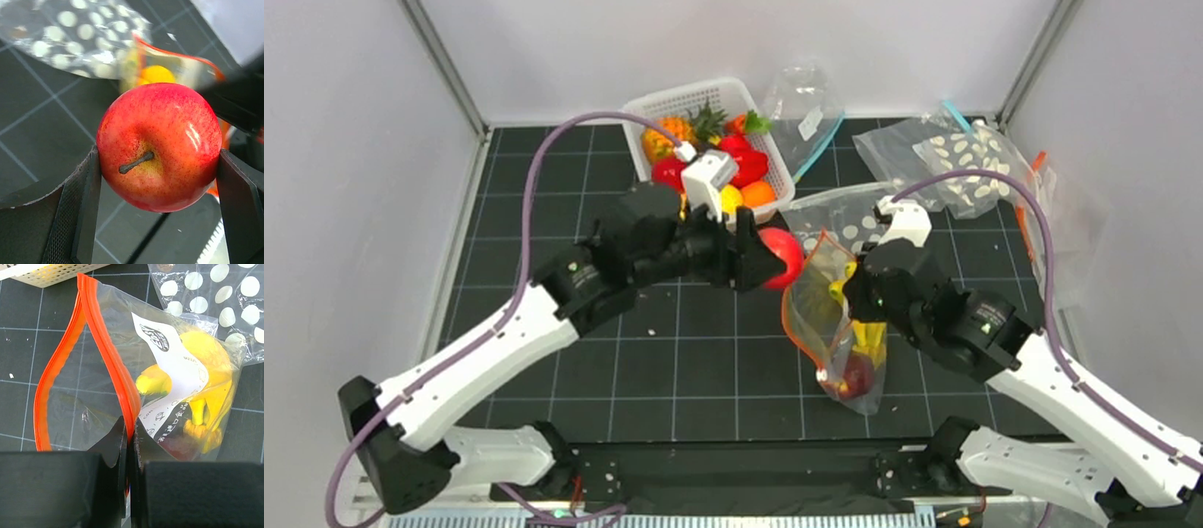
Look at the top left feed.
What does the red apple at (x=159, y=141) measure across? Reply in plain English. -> Approximately 6.9 cm.
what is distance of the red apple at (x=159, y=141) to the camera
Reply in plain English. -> 12.5 cm, roughly.
